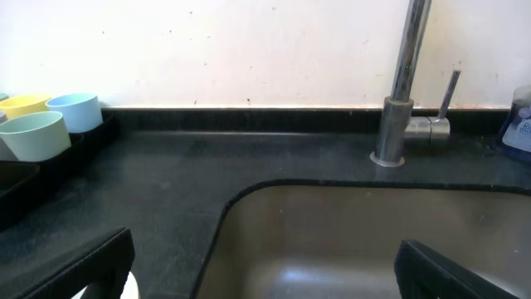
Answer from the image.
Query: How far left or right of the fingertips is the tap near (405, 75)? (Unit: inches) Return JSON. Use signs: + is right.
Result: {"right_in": 6.8}
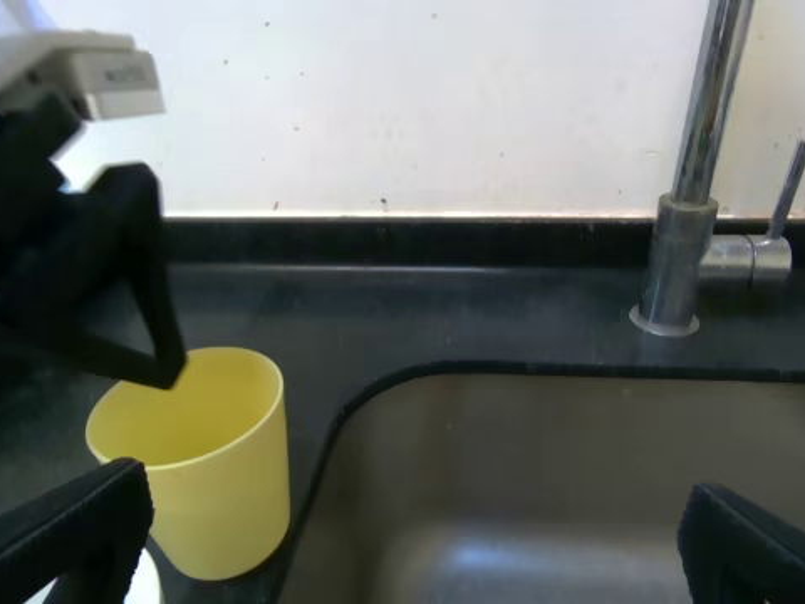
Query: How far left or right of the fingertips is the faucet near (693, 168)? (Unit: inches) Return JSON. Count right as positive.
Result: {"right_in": 6.8}
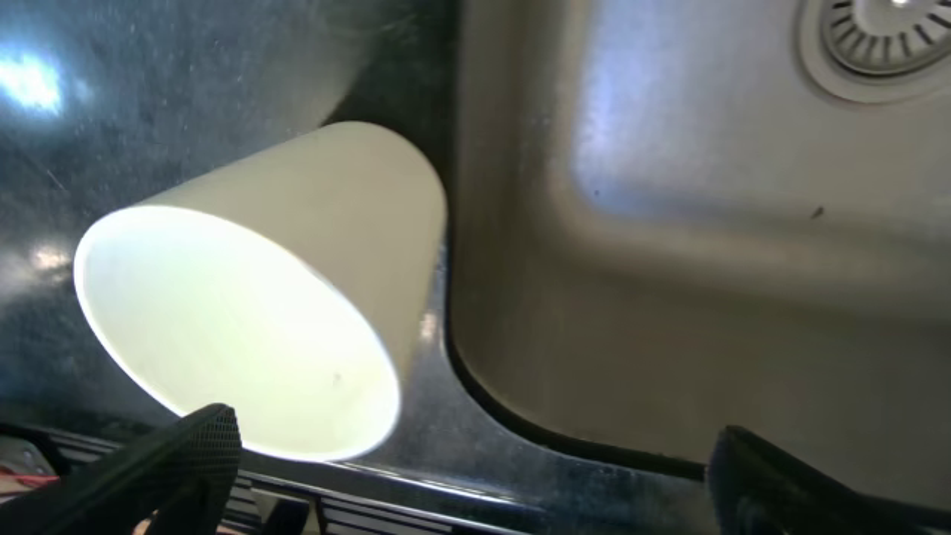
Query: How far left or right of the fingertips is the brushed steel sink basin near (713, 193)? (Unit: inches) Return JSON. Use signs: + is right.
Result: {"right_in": 3.6}
